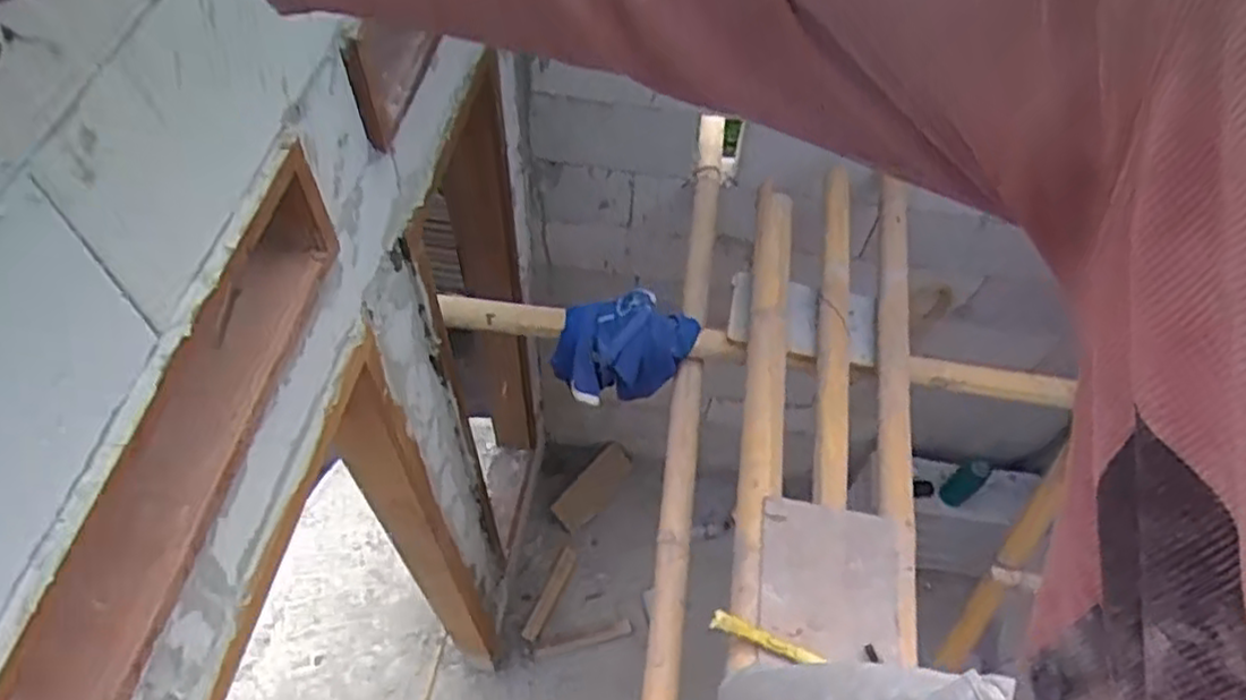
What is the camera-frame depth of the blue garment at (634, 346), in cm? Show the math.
Edges: (556, 346), (694, 346)
Actual size parallel to the image plane ≈ 28.1 cm
Size in the image = 694 − 556 = 138 px
Focal length ≈ 810 px
Distance = focal length × actual size / size in the image = 810 × 28.1 / 138 = 164.9 cm
